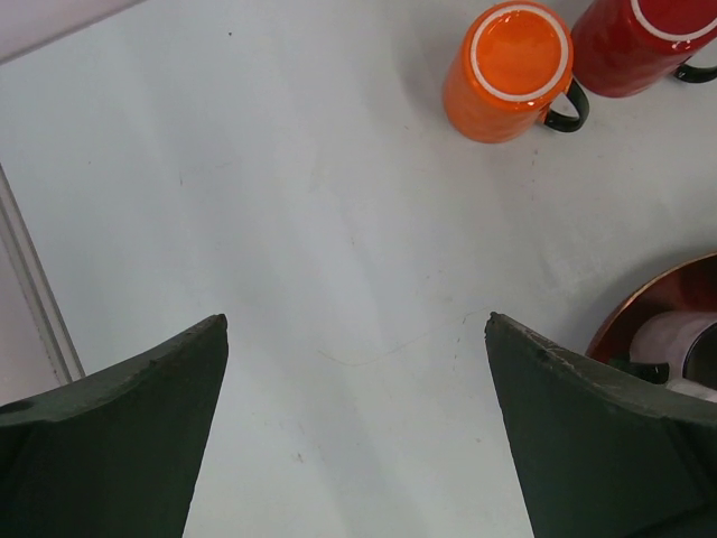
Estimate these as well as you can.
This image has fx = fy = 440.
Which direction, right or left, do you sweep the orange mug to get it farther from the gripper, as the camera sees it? right
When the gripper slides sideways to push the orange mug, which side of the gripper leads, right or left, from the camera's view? right
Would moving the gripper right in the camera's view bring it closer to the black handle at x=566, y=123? yes
